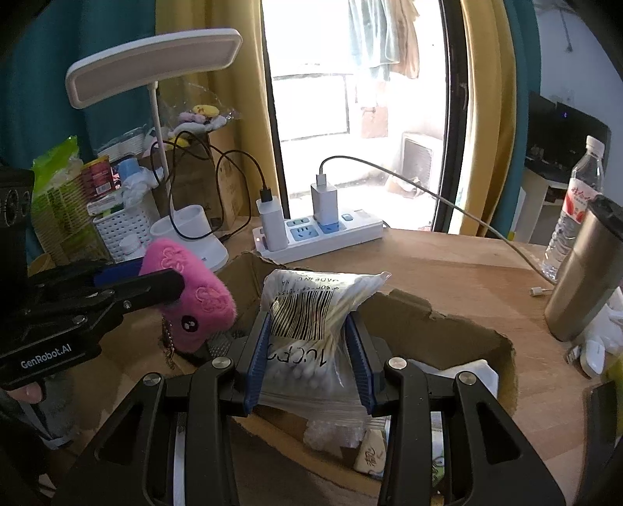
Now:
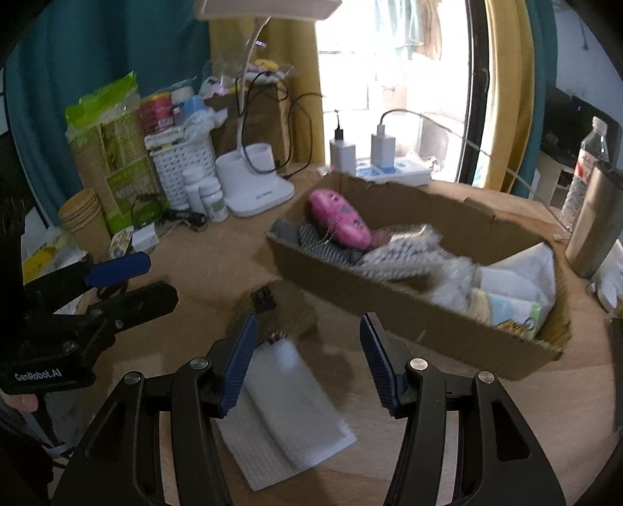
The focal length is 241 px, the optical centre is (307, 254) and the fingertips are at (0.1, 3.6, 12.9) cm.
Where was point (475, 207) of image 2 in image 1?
[406, 301]
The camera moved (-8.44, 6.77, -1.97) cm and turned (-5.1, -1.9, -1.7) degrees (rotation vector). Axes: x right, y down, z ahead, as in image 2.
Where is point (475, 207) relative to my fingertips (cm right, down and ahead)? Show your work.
In image 1: (406, 301)
Lens distortion: too large to triangulate
Depth ≈ 18.6 cm
Right of the camera ≈ 16.0 cm
Down from the camera ≈ -4.5 cm
Offset = (right, down, depth) − fingertips = (16.0, -4.5, 18.6) − (0.1, 3.6, 12.9) = (15.9, -8.1, 5.7) cm
Between the fingers? no
